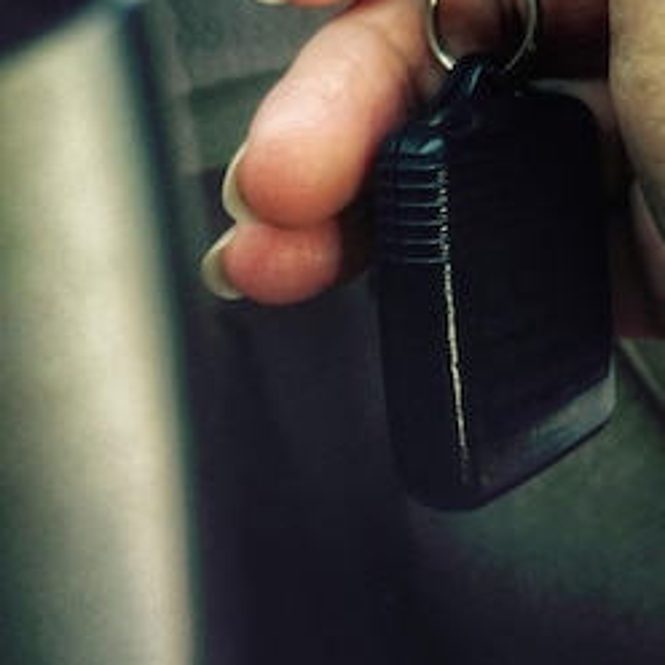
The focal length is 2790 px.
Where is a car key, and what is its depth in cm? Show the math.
Location: (489, 288)
Opposite edges: (484, 502), (494, 63)
Span in pixels = √((494 − 484)² + (502 − 63)²) = 439 px
Actual span ≈ 5.4 cm
Distance from the camera = focal length × actual span ÷ span in pixels = 2790 × 5.4 ÷ 439 = 34.3 cm
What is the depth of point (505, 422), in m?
0.335
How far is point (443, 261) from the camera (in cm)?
33.3
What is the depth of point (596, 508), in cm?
42.4
